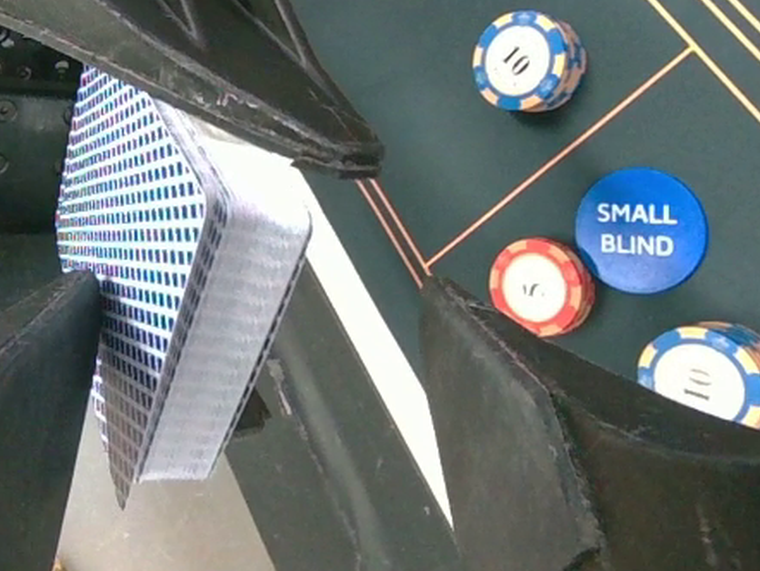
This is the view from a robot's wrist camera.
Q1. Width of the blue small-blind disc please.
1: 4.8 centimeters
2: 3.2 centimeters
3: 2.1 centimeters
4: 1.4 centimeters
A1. 1

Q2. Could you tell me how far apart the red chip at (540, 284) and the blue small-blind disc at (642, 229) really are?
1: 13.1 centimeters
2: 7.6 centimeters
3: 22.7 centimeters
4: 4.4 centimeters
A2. 4

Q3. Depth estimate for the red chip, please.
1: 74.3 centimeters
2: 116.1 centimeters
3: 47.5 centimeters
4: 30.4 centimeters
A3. 4

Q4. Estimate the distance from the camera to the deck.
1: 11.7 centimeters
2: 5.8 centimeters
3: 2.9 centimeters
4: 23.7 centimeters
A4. 1

